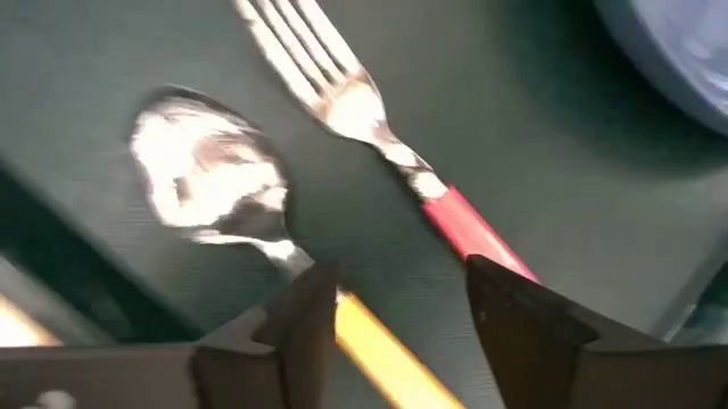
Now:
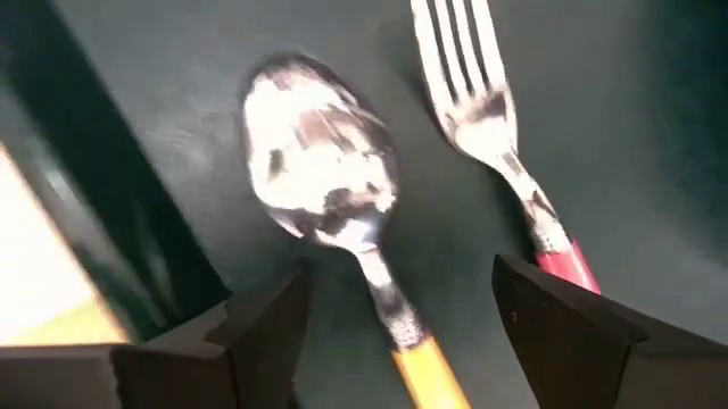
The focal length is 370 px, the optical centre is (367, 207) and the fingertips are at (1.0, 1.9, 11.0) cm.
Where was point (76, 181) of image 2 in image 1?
out of view
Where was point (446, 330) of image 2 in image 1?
[362, 285]
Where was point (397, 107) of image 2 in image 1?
[271, 110]
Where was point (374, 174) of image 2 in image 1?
[267, 176]
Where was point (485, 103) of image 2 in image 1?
[348, 89]
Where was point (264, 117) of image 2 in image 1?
[160, 152]
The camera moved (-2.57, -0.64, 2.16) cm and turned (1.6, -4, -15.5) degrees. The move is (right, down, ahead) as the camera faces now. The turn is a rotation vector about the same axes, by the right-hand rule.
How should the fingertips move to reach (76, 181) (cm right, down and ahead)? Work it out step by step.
In image 1: out of view, so can't triangulate
Estimated depth: about 9.2 cm
Right of the camera = (x - centre x) * depth / focal length = (76 - 367) * 9.2 / 370 = -7.2 cm
Down from the camera = (y - centre y) * depth / focal length = (181 - 207) * 9.2 / 370 = -0.6 cm
Offset = (right, down, depth) - fingertips = (-7.2, -0.6, 9.2) - (1.0, 1.9, 11.0) = (-8.2, -2.5, -1.8) cm
Between the fingers? no
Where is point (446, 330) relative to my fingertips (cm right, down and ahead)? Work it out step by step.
In image 1: (362, 285)
Lens distortion: small
With the camera's turn undone = (362, 285) rotated by (-1.6, 4, 15.5) degrees = (365, 295)
Shift in x = 365 - 446 = -81 px
Pixels from centre = 365 - 367 = -2 px
Depth = (focal length * move right - pixels from centre * move ahead) / shift = (370 * (-2.57) - (-2) * 2.16) / (-81) = (-950.9 - (-4.32)) / (-81) = -946.58 / (-81) = 11.7 cm
Right of the camera = (x - centre x) * depth / focal length = (446 - 367) * 11.7 / 370 = 2.5 cm
Down from the camera = (y - centre y) * depth / focal length = (330 - 207) * 11.7 / 370 = 3.9 cm
Offset = (right, down, depth) - fingertips = (2.5, 3.9, 11.7) - (1.0, 1.9, 11.0) = (1.5, 2.0, 0.7) cm
Between the fingers? no
